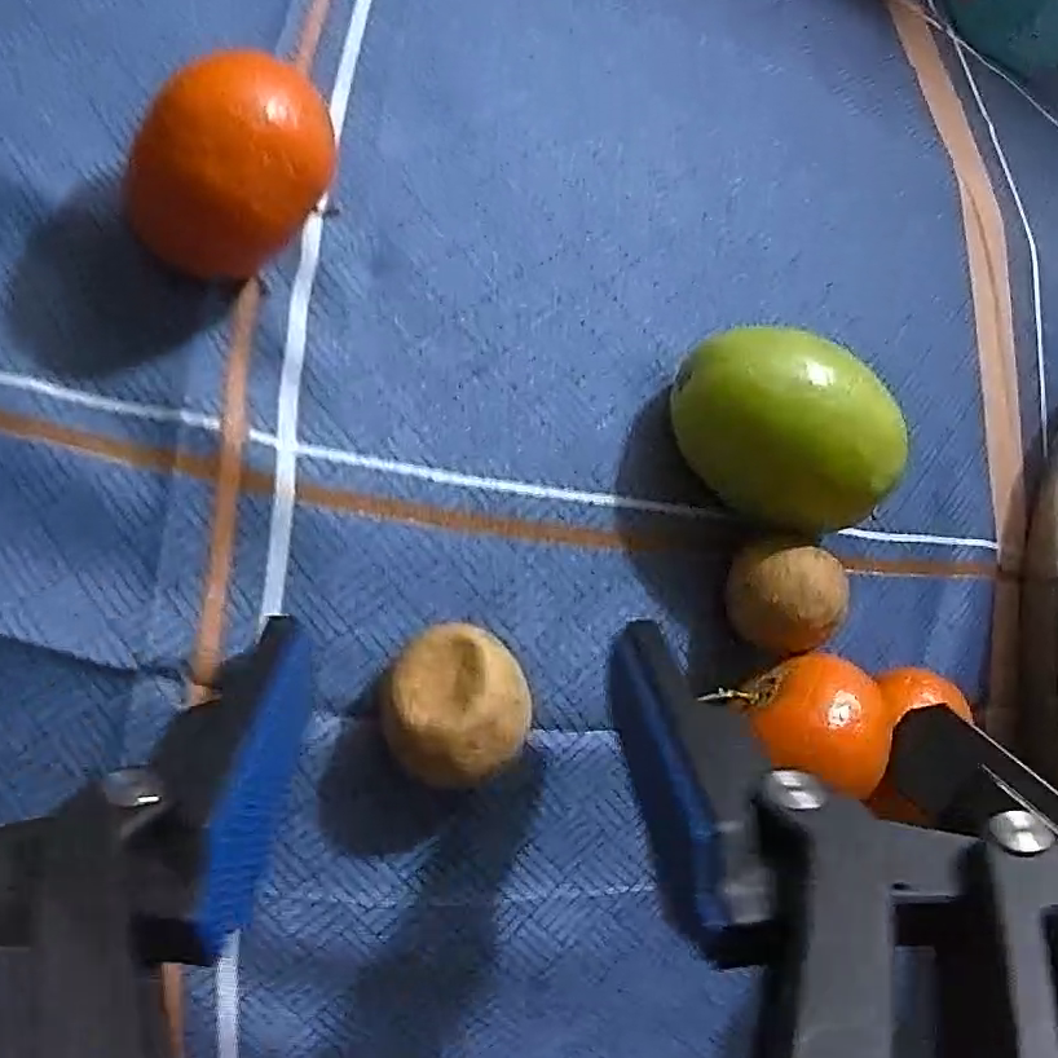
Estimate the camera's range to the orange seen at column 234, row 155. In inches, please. Looks like 4.4 in.
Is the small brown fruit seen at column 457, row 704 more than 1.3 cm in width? Yes
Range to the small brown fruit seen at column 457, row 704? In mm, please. 114 mm.
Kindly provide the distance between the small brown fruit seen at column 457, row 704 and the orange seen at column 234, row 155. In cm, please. Best guess: 8.9 cm.
